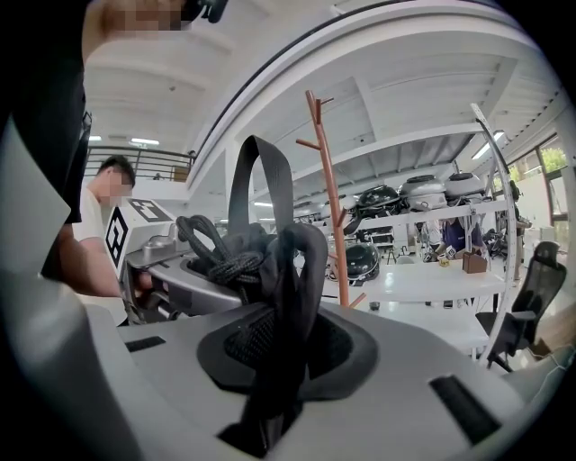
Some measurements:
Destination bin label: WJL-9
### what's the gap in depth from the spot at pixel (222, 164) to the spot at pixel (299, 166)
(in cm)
94

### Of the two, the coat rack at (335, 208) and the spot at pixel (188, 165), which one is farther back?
spot at pixel (188, 165)

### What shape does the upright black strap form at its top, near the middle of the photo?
A narrow arched loop

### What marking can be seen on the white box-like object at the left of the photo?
It has a bold black-and-white square pattern, like a fiducial marker.

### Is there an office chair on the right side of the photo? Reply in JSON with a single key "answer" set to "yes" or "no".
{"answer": "yes"}

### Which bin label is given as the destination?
WJL-9

